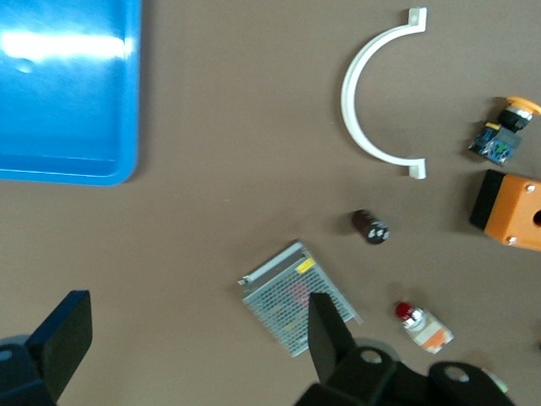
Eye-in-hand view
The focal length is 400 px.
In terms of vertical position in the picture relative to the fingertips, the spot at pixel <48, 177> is further up.
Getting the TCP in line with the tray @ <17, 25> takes 9 in to the left and 8 in up.
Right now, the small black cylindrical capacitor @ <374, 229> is 14 in from the gripper tips.
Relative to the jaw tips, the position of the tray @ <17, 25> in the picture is higher.
